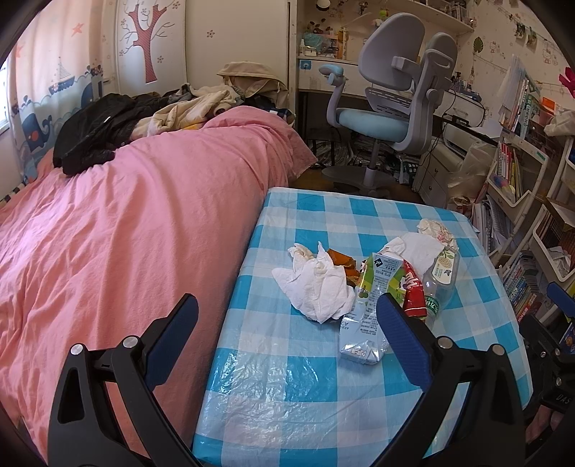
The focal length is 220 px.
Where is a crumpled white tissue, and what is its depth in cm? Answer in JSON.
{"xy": [316, 284], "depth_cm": 25.3}
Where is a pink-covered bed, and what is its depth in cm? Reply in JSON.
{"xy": [126, 216], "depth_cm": 30.3}
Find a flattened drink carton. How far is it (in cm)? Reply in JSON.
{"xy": [370, 309], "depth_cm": 21.9}
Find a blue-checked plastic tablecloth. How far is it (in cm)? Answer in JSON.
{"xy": [306, 395], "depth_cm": 18.5}
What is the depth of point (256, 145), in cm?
54.9
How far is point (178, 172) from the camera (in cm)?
42.4
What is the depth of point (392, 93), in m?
0.586
